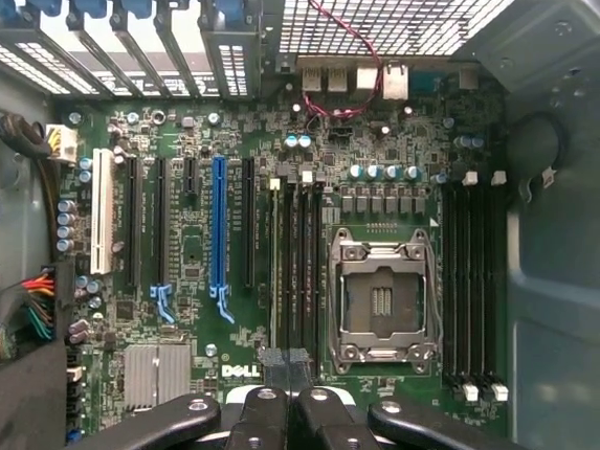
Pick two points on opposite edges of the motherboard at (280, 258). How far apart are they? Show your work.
Real span ≈ 30.3 cm
Edges: (76, 261), (500, 255)
Apparent span = sqrt((500 - 76)^2 + (261 - 255)^2) = 424 px
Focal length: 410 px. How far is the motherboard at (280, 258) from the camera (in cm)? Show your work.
Distance from the camera = focal length * real span / apparent span = 410 * 30.3 / 424 = 29.3 cm
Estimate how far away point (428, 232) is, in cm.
29.6
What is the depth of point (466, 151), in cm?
29.9
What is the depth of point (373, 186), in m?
0.296
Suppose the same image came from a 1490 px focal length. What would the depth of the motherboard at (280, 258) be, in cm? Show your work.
Distance from the camera = focal length * real span / apparent span = 1490 * 30.3 / 424 = 106.5 cm
